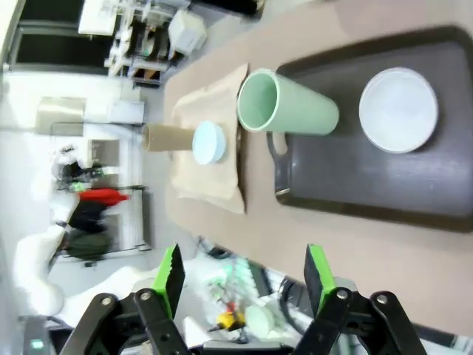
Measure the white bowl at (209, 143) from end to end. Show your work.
Real size ≈ 10.8 cm
Edges: (209, 121), (209, 163)
Size in pixels = 163 - 121 = 42 px
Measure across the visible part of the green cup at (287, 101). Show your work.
Real size ≈ 7.6 cm
Edges: (286, 132), (289, 79)
Size in pixels = √((289 - 286)² + (132 - 79)²) = 53 px
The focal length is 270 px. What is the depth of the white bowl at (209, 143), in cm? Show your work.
Distance from the camera = focal length · real size / size in pixels = 270 · 10.8 / 42 = 69.4 cm
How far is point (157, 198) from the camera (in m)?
3.721
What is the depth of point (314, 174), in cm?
48.5
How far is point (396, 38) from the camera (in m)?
0.316
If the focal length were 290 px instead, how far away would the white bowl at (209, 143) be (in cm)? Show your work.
Distance from the camera = focal length · real size / size in pixels = 290 · 10.8 / 42 = 74.6 cm
